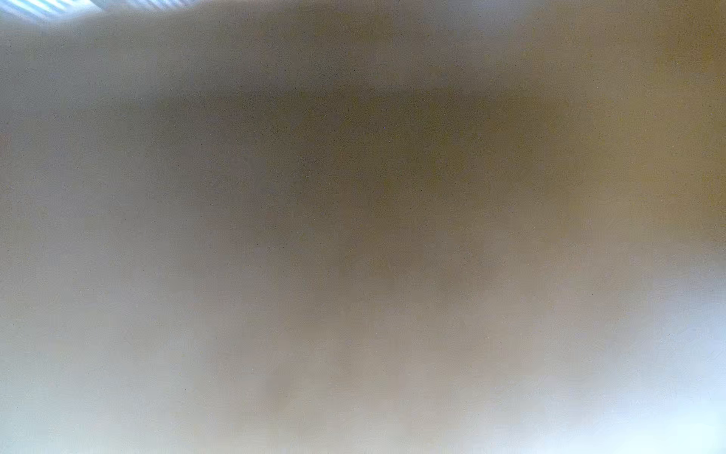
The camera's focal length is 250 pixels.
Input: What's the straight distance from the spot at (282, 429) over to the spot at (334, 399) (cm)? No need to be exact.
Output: 1 centimeter
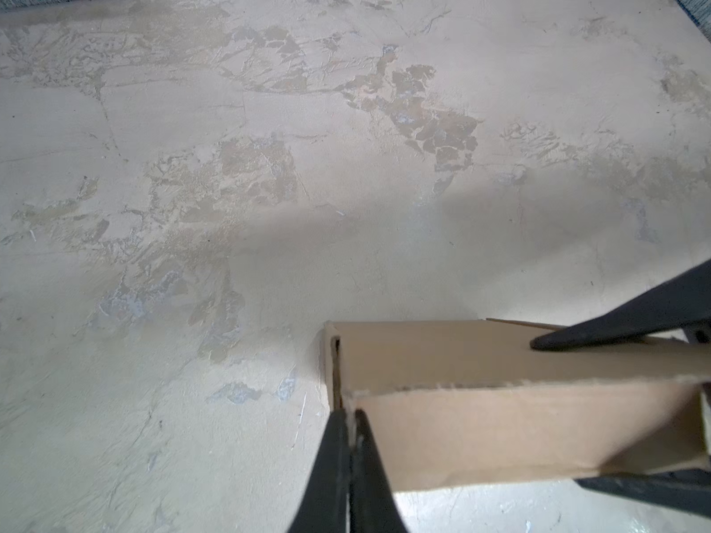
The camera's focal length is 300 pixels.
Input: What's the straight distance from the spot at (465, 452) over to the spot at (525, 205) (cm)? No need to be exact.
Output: 30 centimeters
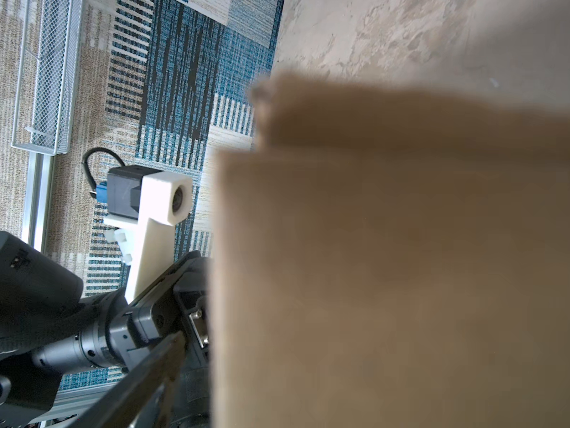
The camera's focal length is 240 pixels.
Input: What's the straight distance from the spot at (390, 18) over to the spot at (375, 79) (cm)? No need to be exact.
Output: 6 centimeters
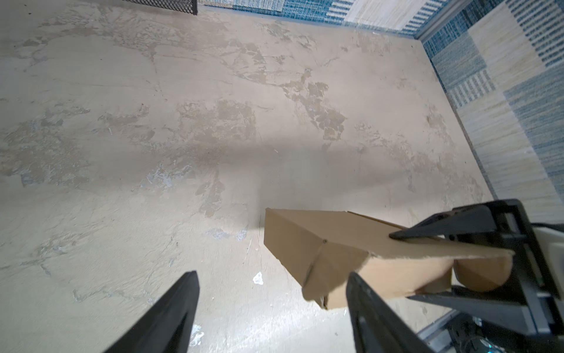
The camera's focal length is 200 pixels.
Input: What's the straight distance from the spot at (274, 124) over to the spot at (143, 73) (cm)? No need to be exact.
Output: 25 centimeters
